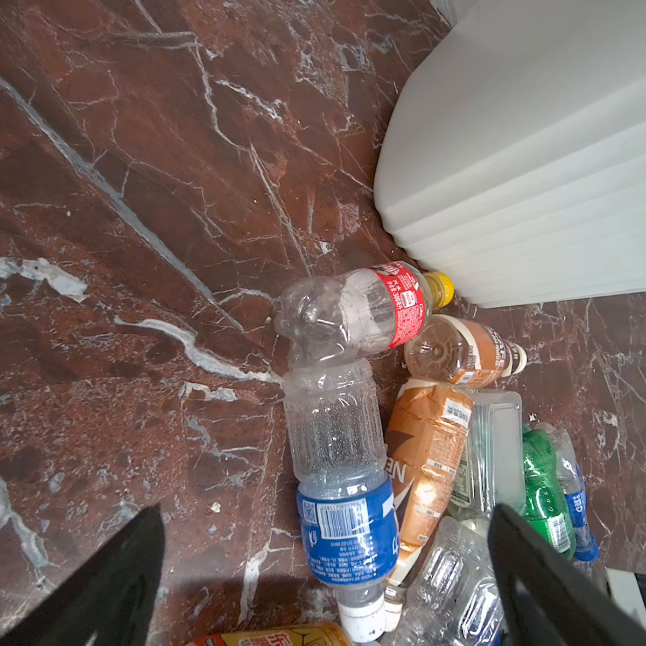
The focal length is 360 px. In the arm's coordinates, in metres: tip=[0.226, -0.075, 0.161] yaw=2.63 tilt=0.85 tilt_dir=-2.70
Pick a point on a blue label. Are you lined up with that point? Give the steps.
Blue label: at (350, 528)
Where the gripper would land if lowered straight down: (180, 455)
Error right in the picture ~ 0.085 m
Error up in the picture ~ -0.038 m
Picture right, in the arm's axes = (cos(yaw), sin(yaw)) = (cos(2.63), sin(2.63)) = (-0.872, 0.490)
Picture up, in the arm's axes = (-sin(yaw), cos(yaw)) = (-0.490, -0.872)
Move = error right * picture right + error up * picture up = 0.085 * (-0.872, 0.490) + (-0.038) * (-0.490, -0.872) = (-0.056, 0.075) m
Goal = tip + move = (0.226, -0.075) + (-0.056, 0.075) = (0.170, 0.000) m
Length of the move = sqrt((-0.056)**2 + 0.075**2) = 0.094 m
Lined up (within 0.02 m)? 0.094 >= 0.02, so no
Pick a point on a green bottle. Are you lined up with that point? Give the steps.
Green bottle: at (548, 517)
Where the gripper would land if lowered straight down: (180, 455)
Error right in the picture ~ 0.311 m
Error up in the picture ~ -0.070 m
Picture right, in the arm's axes = (cos(yaw), sin(yaw)) = (cos(2.63), sin(2.63)) = (-0.872, 0.490)
Picture up, in the arm's axes = (-sin(yaw), cos(yaw)) = (-0.490, -0.872)
Move = error right * picture right + error up * picture up = 0.311 * (-0.872, 0.490) + (-0.070) * (-0.490, -0.872) = (-0.237, 0.213) m
Goal = tip + move = (0.226, -0.075) + (-0.237, 0.213) = (-0.011, 0.138) m
Length of the move = sqrt((-0.237)**2 + 0.213**2) = 0.319 m
Lined up (within 0.02 m)? 0.319 >= 0.02, so no
